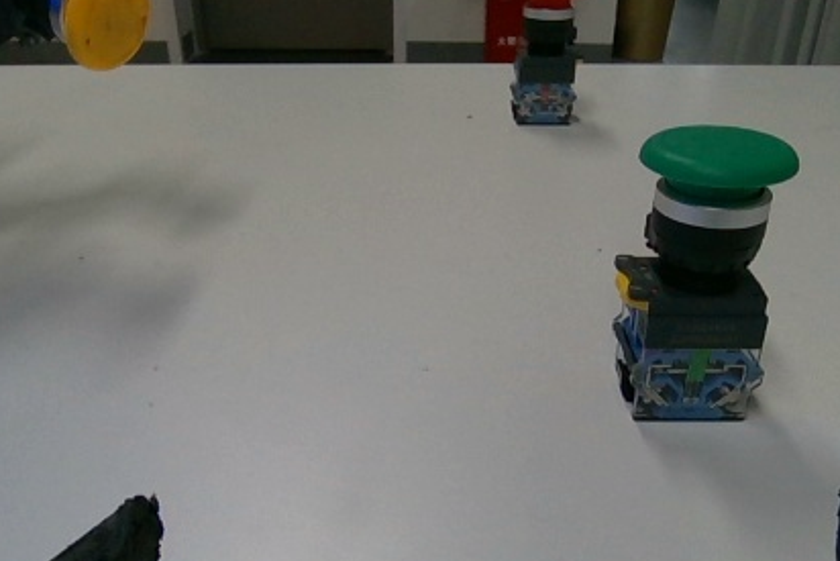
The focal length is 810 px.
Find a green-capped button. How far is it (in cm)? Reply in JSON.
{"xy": [710, 166], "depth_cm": 19.6}
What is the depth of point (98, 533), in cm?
9.0
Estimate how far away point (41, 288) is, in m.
0.31
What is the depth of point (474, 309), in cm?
29.7
